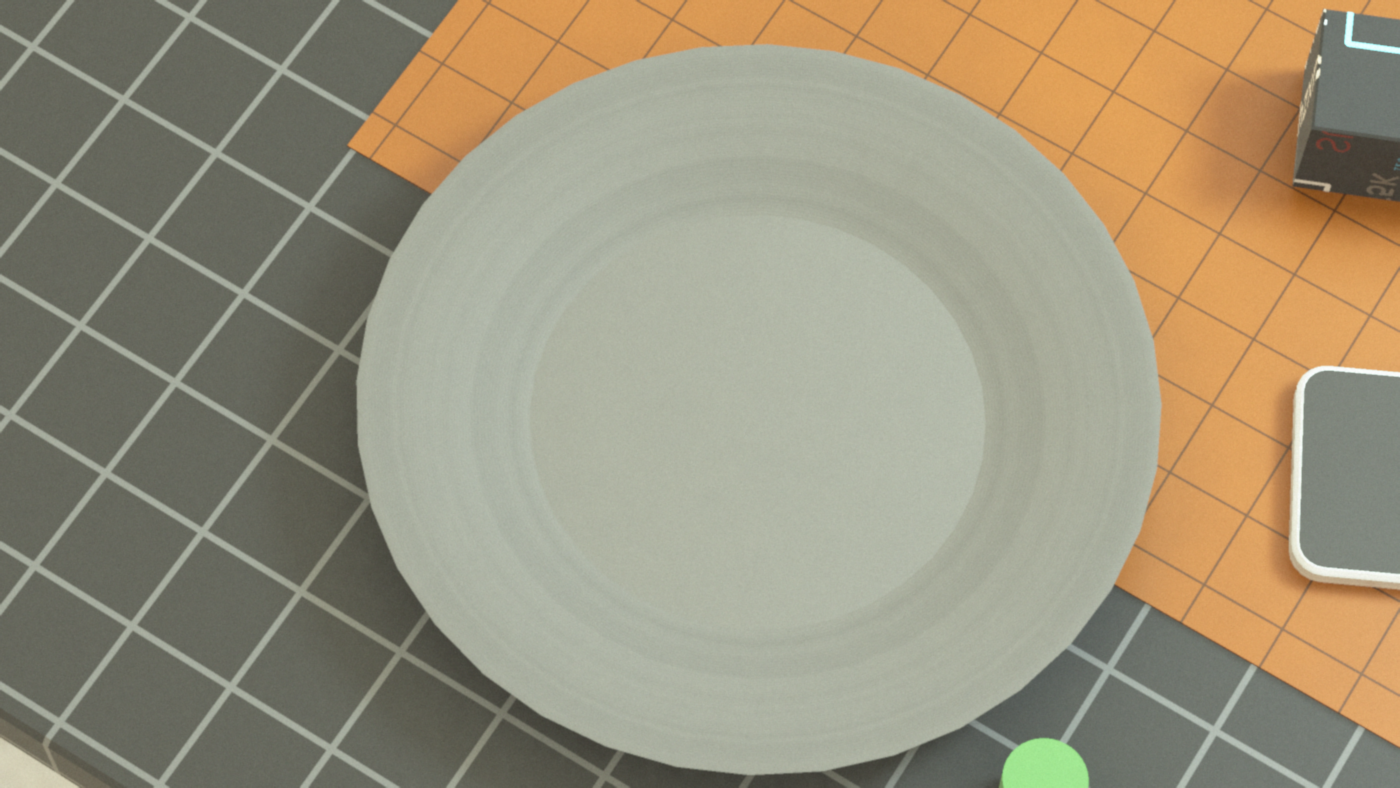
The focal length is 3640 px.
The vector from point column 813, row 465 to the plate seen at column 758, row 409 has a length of 2.5 centimetres.
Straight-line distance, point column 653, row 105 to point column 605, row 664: 18.4 centimetres.
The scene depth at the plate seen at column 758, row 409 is 110.4 centimetres.
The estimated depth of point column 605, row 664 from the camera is 105.9 centimetres.
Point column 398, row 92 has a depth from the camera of 115.4 centimetres.
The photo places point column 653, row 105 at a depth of 113.3 centimetres.
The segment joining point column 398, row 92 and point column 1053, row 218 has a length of 21.1 centimetres.
